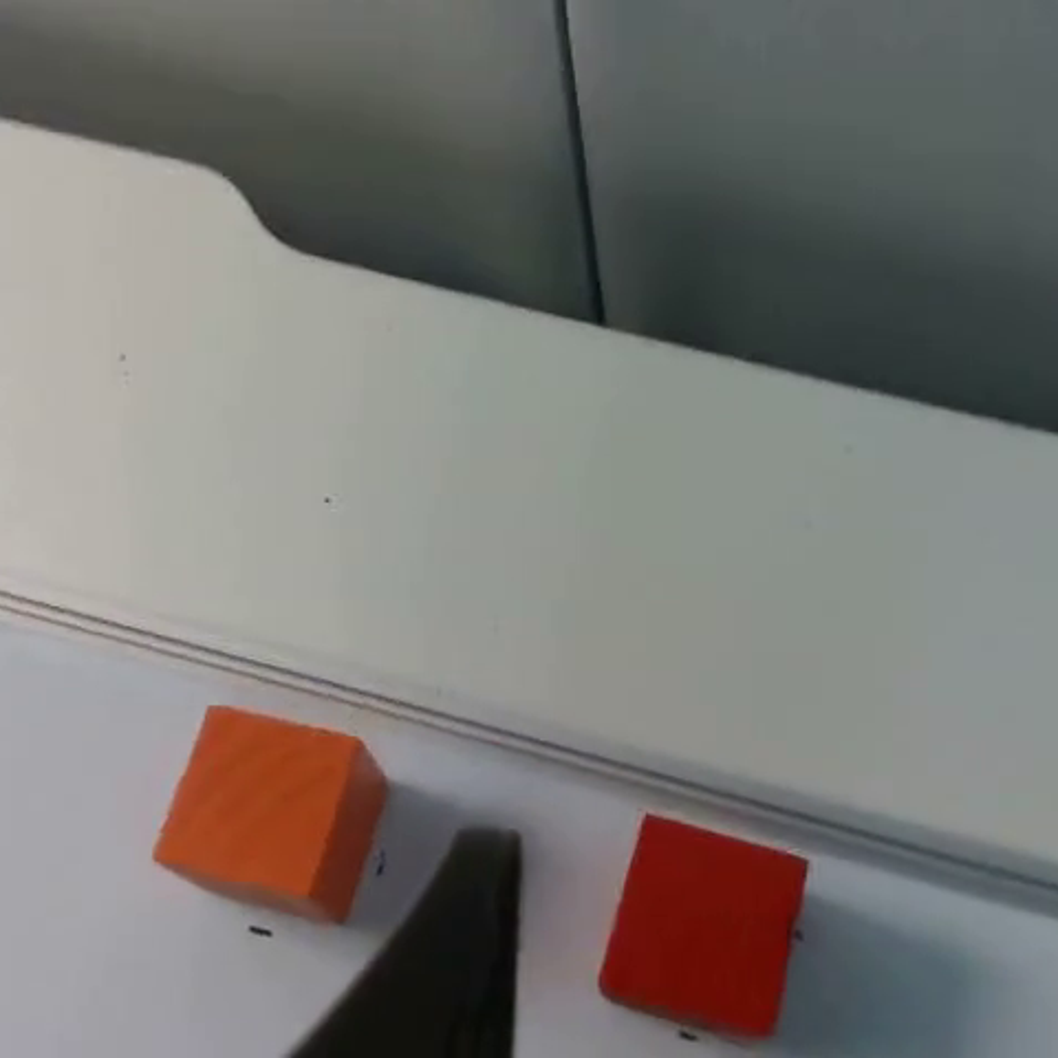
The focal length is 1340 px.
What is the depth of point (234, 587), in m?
0.484
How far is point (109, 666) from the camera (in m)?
0.470
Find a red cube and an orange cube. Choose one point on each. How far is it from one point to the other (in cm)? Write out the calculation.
Red cube: pixel (710, 904), depth ~ 36.6 cm
Orange cube: pixel (278, 799), depth ~ 38.8 cm
Difference in the image plane ~ 12.5 cm
Depth difference = 38.8 - 36.6 = 2.2 cm
Distance = sqrt(difference in the image plane**2 + depth difference**2) = sqrt(12.5**2 + 2.2**2) = 12.7 cm
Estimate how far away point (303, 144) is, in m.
0.597
